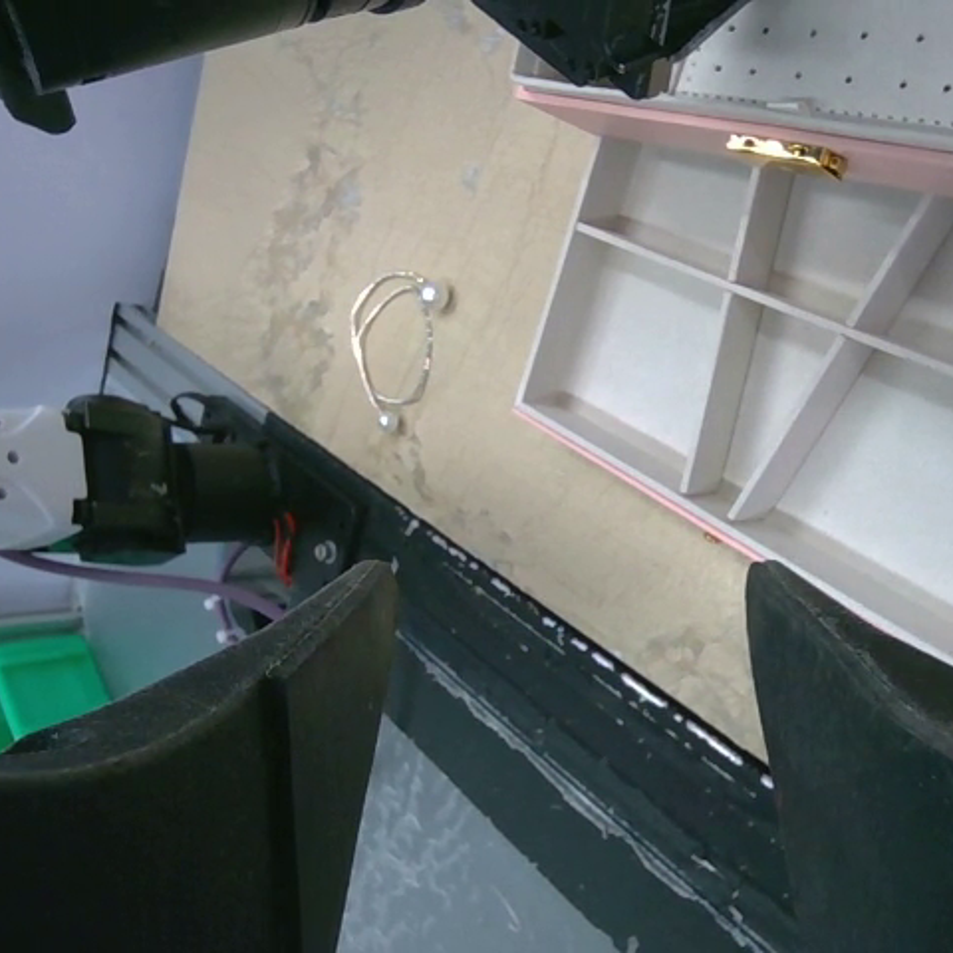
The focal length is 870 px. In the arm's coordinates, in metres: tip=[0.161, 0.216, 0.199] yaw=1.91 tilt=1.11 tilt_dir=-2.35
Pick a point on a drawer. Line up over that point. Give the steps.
Drawer: at (850, 358)
Spot straight below the gripper: (940, 552)
Offset right in the picture ≈ -0.024 m
Offset up in the picture ≈ 0.066 m
Picture right, in the arm's axes = (cos(yaw), sin(yaw)) = (cos(1.91), sin(1.91)) = (-0.333, 0.943)
Picture up, in the arm's axes = (-sin(yaw), cos(yaw)) = (-0.943, -0.333)
Move = offset right * picture right + offset up * picture up = -0.024 * (-0.333, 0.943) + 0.066 * (-0.943, -0.333) = (-0.054, -0.045) m
Goal = tip + move = (0.161, 0.216) + (-0.054, -0.045) = (0.107, 0.171) m
Length of the move = sqrt((-0.054)^2 + (-0.045)^2) = 0.070 m
Lined up already (within 0.02 m)? 0.070 >= 0.02, so no
